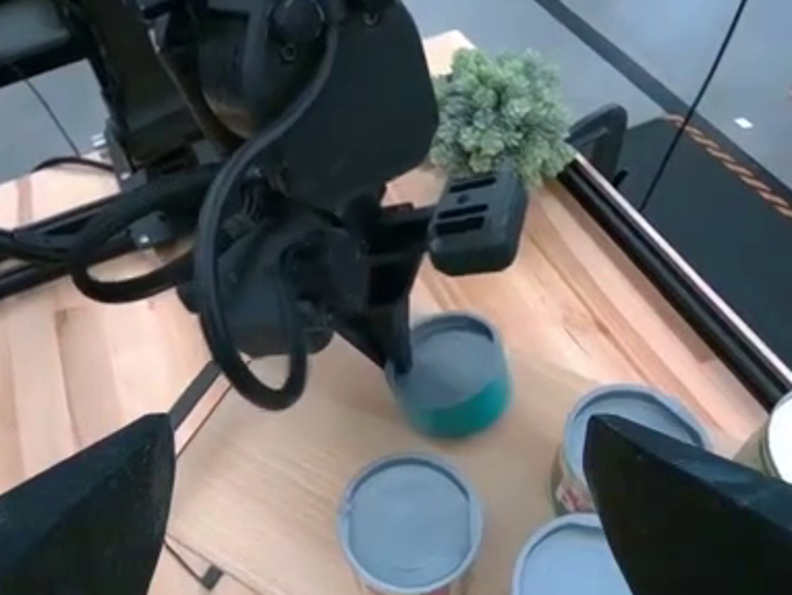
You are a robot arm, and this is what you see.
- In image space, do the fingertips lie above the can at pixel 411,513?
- Yep.
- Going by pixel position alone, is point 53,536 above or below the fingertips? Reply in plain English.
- Point 53,536 appears below the fingertips in the 2D image.
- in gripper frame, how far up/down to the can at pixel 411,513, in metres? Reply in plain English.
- In the gripper's own frame, the vertical correction needed to align with the can at pixel 411,513 is 0.134 metres down.
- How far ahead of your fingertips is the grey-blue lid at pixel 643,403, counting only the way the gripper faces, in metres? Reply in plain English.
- To be level with the grey-blue lid at pixel 643,403, the gripper must still advance 0.191 metres.
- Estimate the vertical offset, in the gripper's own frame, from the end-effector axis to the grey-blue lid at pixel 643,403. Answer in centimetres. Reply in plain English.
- The up/down offset of the grey-blue lid at pixel 643,403 from the tool axis, in the end effector's frame, is 9.3 centimetres down.
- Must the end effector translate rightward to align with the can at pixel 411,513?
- yep
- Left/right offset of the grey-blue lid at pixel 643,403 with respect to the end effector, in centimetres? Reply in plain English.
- The arm's lateral step to align the jaws with the grey-blue lid at pixel 643,403 is 14.0 centimetres to the right.
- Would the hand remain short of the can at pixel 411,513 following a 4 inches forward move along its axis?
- yep
